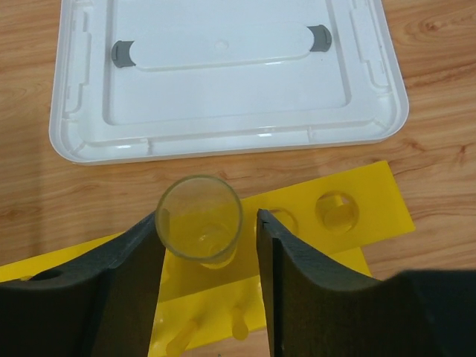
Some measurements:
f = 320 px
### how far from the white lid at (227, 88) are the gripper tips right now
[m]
0.165

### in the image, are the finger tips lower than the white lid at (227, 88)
yes

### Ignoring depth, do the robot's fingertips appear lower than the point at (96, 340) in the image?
no

